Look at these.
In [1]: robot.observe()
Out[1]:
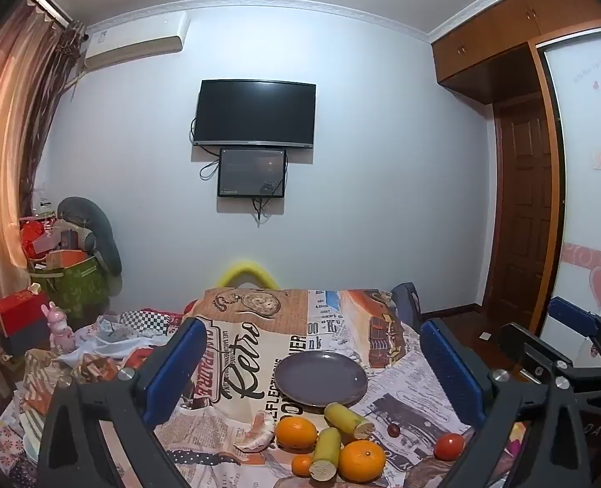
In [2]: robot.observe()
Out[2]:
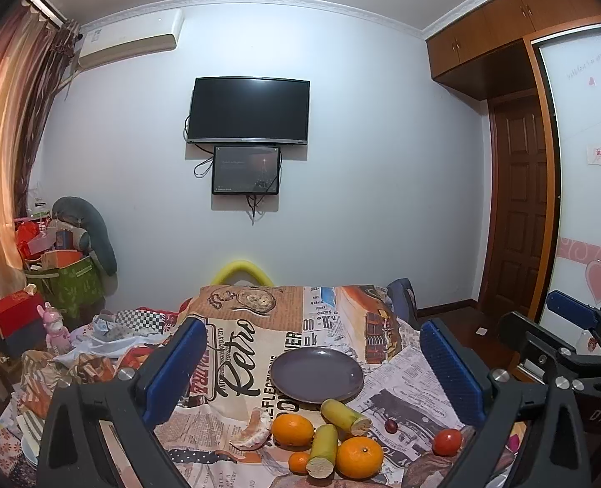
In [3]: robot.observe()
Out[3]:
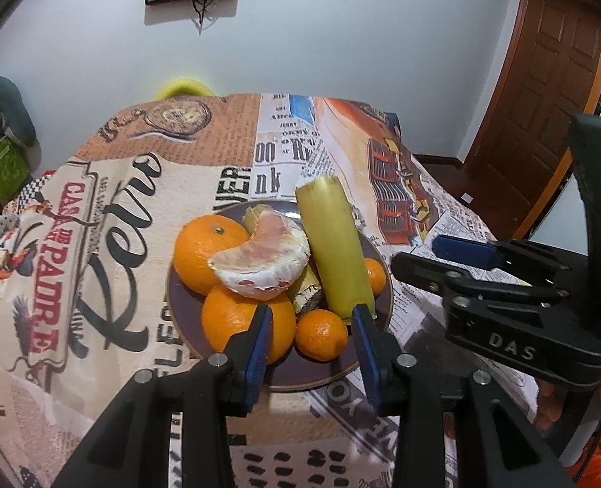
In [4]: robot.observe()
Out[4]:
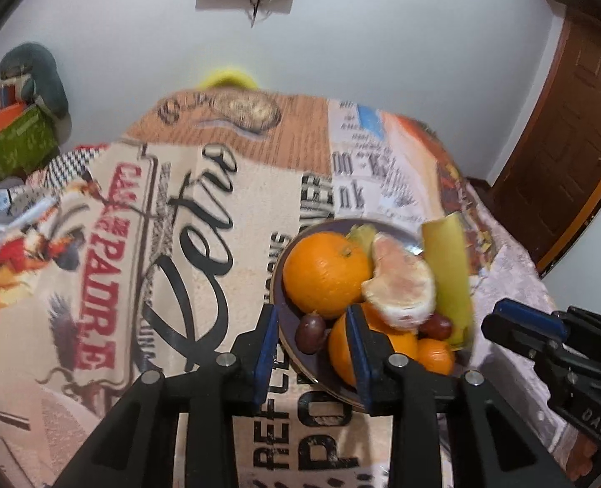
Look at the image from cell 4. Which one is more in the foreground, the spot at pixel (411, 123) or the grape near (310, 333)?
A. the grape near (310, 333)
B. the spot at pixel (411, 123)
A
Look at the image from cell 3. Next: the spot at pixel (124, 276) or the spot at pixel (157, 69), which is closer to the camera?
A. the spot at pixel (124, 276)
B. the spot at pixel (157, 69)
A
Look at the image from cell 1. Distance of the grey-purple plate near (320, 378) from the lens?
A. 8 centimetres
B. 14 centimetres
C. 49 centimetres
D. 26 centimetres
C
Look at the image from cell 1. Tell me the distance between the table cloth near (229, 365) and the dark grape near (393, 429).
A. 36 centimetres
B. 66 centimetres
A
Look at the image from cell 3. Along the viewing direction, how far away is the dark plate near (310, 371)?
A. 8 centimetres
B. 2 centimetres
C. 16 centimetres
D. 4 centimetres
C
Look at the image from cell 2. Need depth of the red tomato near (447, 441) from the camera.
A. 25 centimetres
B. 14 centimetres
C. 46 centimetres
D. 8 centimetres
A
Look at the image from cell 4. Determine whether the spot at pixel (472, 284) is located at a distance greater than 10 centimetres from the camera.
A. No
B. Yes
B
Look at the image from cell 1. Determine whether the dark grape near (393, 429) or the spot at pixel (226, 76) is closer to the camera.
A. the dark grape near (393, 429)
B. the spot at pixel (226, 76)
A
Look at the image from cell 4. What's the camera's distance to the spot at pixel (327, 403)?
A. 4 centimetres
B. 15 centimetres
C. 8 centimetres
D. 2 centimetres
B
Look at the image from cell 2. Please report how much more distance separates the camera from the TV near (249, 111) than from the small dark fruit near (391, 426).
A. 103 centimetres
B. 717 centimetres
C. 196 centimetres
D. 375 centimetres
A
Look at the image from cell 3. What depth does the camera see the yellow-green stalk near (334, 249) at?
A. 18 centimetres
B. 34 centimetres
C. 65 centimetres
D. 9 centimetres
A
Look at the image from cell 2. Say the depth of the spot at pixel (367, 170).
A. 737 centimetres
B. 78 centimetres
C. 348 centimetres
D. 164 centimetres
D
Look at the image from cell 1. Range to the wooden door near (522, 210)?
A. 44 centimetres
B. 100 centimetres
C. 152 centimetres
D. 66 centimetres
C
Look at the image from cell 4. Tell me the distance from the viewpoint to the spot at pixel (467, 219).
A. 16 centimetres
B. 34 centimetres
B
